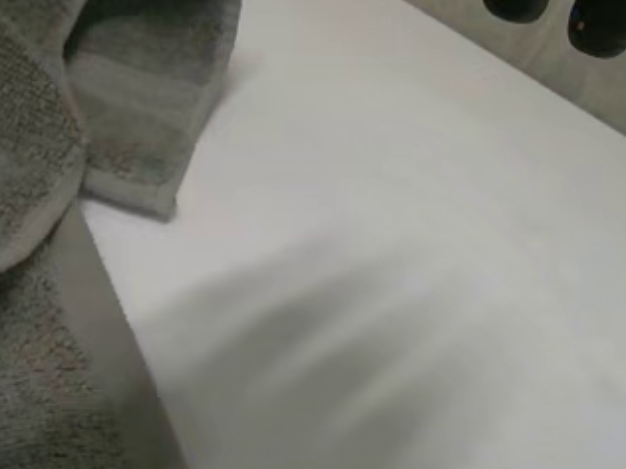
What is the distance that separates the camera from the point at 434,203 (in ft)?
1.240

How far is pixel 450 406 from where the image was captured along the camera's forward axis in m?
0.267

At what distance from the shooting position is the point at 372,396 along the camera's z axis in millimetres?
258

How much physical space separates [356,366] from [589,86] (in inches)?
17.70

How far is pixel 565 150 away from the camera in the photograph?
53.9 cm

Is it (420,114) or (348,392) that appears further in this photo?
(420,114)

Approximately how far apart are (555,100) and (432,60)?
110 mm

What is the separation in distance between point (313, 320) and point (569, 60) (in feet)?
1.465

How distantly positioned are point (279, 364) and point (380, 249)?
9.1cm

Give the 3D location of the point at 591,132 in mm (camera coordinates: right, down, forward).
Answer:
(207, -76, 592)

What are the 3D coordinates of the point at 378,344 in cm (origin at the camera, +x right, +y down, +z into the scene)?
(2.3, 3.9, 27.9)

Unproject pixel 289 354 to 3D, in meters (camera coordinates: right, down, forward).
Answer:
(-0.008, 0.040, 0.260)

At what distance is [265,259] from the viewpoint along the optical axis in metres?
0.298

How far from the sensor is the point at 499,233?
37.7cm

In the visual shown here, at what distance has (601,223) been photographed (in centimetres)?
44.9

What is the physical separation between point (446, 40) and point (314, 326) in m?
0.419

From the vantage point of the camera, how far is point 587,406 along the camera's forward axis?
296mm

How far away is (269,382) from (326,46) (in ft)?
1.086

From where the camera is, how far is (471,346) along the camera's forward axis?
0.974 feet
